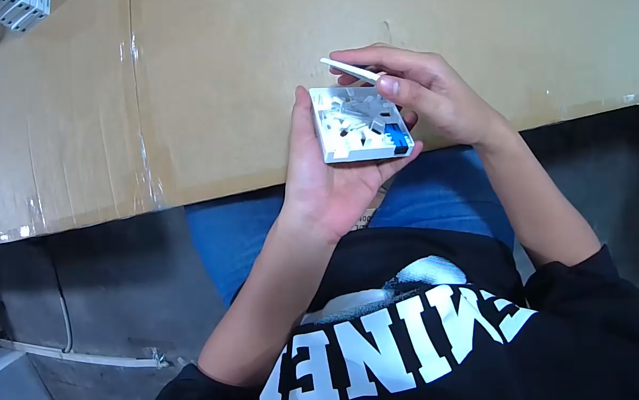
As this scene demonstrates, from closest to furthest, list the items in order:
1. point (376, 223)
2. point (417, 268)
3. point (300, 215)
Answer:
point (300, 215) → point (417, 268) → point (376, 223)

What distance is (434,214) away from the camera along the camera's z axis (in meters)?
0.45

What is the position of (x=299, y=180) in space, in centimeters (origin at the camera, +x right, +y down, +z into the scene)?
(-1.7, -1.7, 28.5)

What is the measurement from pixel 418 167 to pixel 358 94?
202mm

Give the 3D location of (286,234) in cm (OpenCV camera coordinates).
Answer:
(-3.0, 3.1, 29.6)

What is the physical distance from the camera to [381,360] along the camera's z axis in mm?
282

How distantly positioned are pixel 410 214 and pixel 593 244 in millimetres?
262

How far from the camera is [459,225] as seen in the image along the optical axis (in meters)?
0.43

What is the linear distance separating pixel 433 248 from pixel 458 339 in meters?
0.16

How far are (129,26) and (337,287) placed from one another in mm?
484

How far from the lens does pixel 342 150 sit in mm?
293

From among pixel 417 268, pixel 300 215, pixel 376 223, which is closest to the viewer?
pixel 300 215

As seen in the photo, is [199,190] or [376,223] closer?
[199,190]

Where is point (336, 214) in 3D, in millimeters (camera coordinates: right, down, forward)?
(15, 13, 295)

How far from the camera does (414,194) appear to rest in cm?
47.8

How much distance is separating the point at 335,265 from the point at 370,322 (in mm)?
114

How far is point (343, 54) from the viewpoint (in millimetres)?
286

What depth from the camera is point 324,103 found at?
12.90 inches

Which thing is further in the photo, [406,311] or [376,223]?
[376,223]

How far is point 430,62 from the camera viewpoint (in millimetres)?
264

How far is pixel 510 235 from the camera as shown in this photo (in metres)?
0.43

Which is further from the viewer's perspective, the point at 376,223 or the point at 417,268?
the point at 376,223

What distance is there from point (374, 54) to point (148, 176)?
0.34 m
